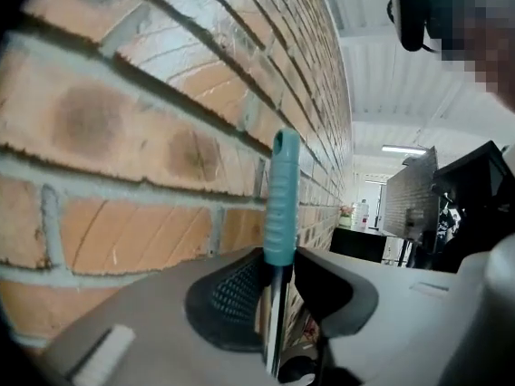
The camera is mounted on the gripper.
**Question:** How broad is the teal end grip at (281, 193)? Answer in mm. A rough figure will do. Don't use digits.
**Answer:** twenty-two millimetres

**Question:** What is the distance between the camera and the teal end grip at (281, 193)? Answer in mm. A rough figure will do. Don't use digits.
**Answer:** ninety-seven millimetres

